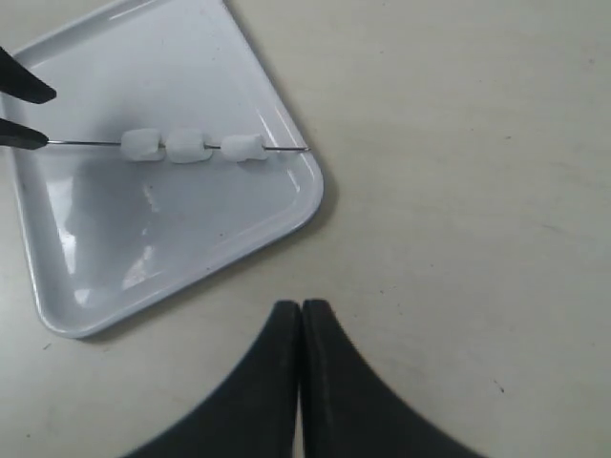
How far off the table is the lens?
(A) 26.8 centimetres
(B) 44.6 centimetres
(A)
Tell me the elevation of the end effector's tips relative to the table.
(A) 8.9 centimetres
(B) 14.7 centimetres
(B)
